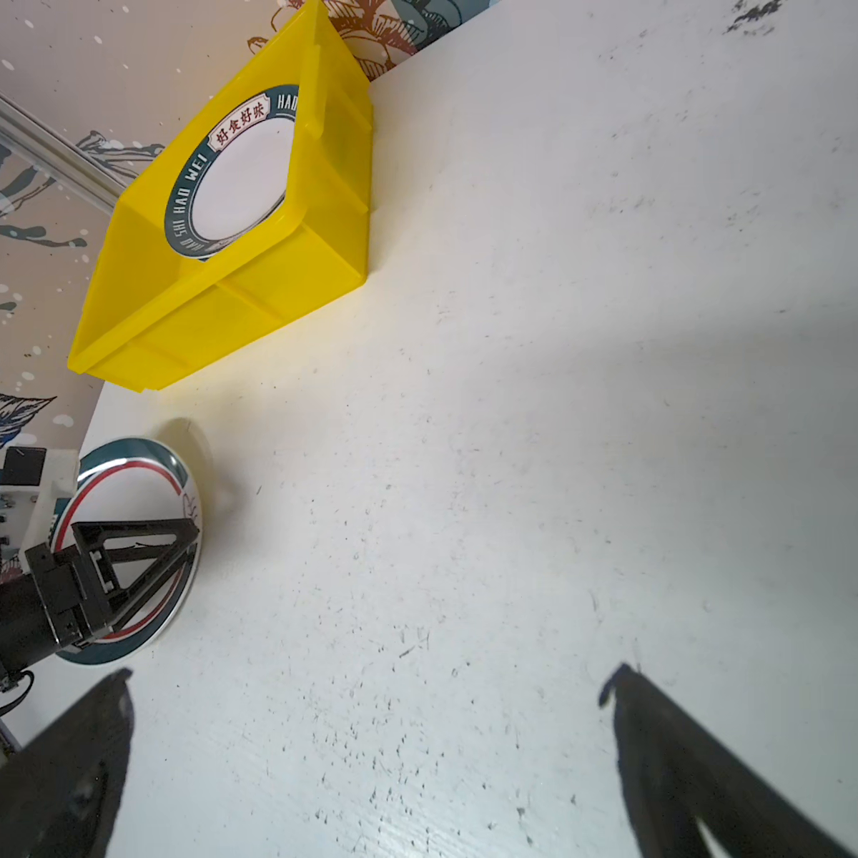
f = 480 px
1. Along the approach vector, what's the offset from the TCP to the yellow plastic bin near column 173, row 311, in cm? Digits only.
36
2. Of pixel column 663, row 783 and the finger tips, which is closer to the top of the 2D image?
the finger tips
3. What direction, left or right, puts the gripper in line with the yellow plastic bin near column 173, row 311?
left
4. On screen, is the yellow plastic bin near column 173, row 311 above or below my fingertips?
above
